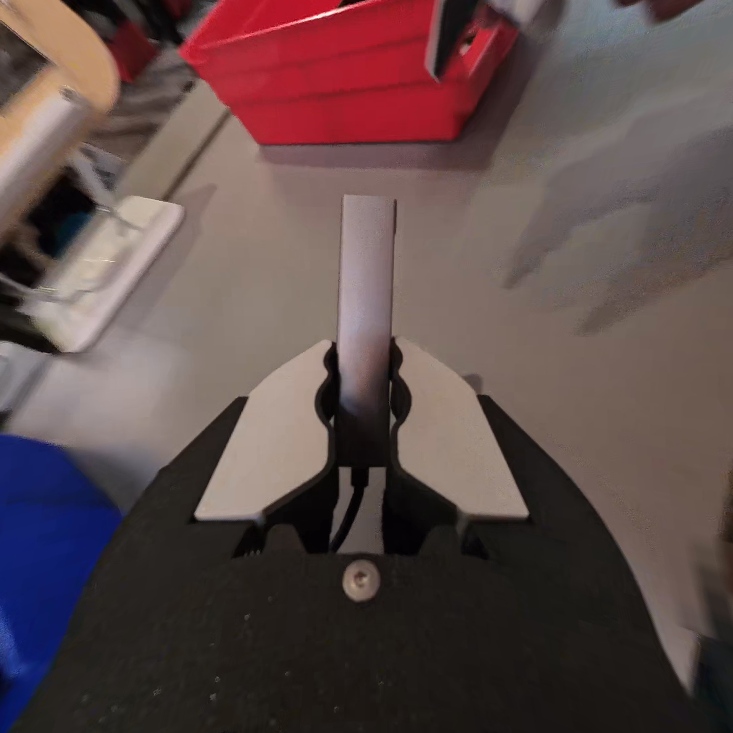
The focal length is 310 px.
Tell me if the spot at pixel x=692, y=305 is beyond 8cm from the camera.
yes

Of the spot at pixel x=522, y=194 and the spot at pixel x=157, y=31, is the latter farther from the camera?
yes

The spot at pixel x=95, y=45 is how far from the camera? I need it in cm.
29.2

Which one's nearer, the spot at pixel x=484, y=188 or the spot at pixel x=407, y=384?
spot at pixel x=407, y=384

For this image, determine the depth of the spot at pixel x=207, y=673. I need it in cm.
4.0

